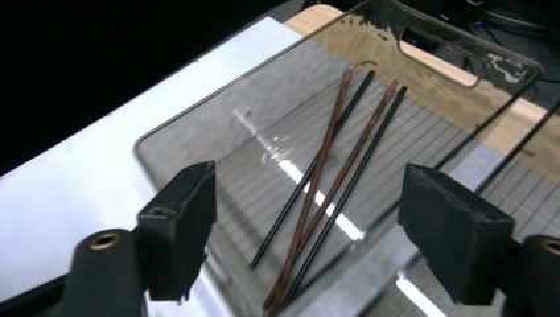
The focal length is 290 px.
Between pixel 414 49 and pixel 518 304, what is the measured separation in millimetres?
287

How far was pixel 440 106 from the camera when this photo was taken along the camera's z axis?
0.921ft

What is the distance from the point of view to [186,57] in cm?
42.0

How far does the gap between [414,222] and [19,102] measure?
436 millimetres

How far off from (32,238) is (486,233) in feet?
1.145

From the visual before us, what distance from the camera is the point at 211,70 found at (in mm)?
359

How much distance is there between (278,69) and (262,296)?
187 millimetres

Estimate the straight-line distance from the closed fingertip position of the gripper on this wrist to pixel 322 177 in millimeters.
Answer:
149

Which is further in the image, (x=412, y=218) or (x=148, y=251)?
(x=412, y=218)

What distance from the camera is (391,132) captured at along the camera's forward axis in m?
0.274

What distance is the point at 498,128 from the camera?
0.259 meters

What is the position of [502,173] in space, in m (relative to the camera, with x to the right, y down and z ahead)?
(0.186, 0.013, 0.238)

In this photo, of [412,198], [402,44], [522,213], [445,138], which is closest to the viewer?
[412,198]

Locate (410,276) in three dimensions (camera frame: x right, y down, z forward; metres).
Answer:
(0.094, 0.086, 0.207)

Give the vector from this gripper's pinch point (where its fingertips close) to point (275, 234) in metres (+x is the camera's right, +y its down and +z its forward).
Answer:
(-0.012, 0.056, 0.124)

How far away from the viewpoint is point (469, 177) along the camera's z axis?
0.240 meters

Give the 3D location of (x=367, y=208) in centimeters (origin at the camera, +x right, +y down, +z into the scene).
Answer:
(7.3, 4.1, 23.8)

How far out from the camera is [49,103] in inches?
13.74

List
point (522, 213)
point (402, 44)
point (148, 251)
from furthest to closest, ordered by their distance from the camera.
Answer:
point (402, 44) → point (522, 213) → point (148, 251)

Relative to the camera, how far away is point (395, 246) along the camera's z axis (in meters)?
0.220

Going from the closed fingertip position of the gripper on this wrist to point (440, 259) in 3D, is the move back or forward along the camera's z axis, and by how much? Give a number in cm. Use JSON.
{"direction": "back", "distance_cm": 3.4}

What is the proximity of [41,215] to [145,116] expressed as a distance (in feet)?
0.461

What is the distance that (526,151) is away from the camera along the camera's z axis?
9.59 inches

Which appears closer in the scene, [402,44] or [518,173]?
[518,173]

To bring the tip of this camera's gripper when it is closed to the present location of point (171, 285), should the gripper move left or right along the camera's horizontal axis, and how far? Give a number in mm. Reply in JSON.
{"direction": "left", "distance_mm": 35}

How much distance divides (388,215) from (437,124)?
0.515ft
